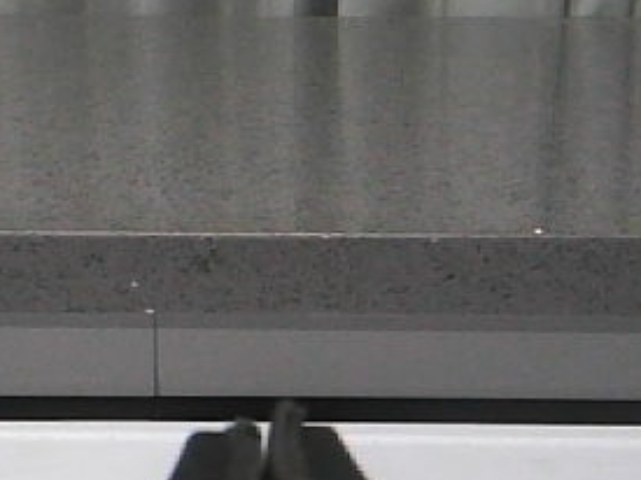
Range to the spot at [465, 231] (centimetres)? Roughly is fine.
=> Somewhere near 52 centimetres.
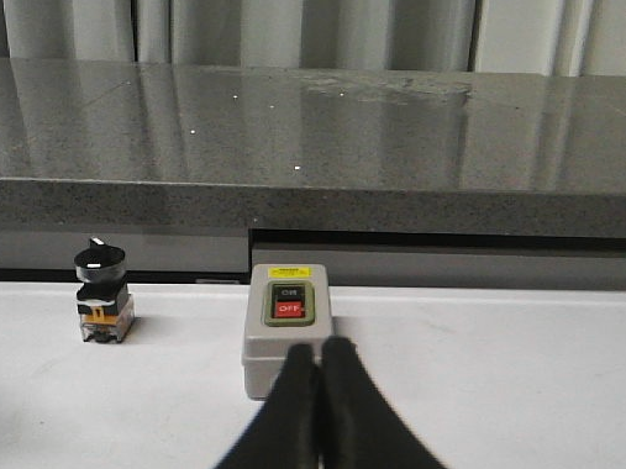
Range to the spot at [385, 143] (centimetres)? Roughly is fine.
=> Somewhere near 63 centimetres.
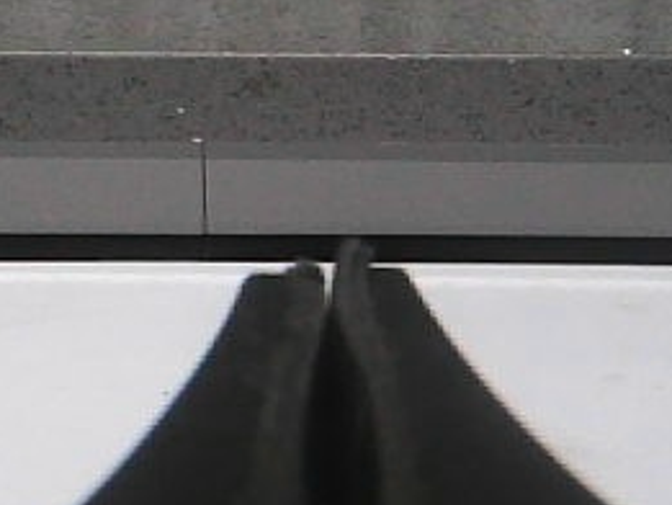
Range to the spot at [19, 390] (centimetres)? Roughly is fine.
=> Somewhere near 47 centimetres.
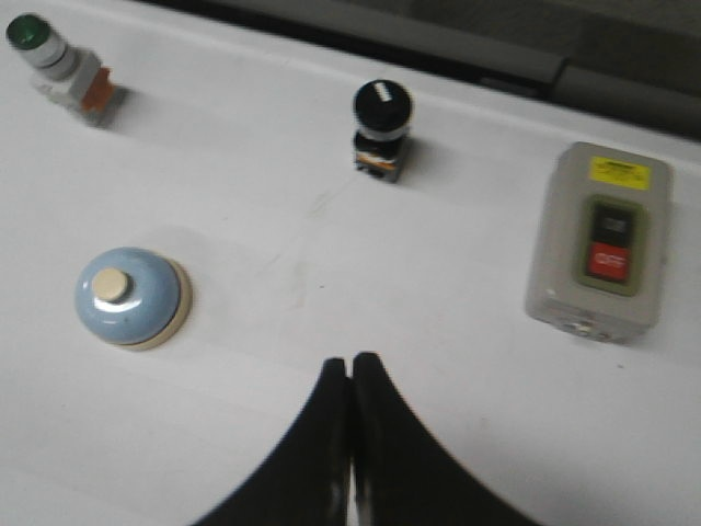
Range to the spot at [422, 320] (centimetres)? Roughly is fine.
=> Somewhere near 34 centimetres.
